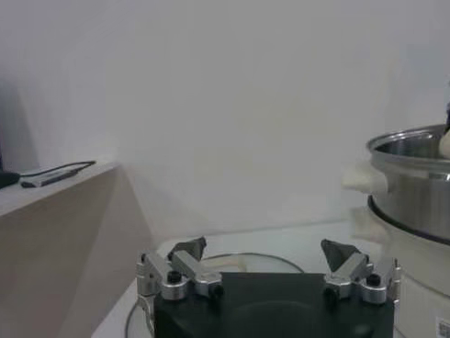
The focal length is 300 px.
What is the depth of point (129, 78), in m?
0.665
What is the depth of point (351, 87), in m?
0.635
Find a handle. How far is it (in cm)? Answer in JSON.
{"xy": [365, 180], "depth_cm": 32.6}
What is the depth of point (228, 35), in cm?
63.3
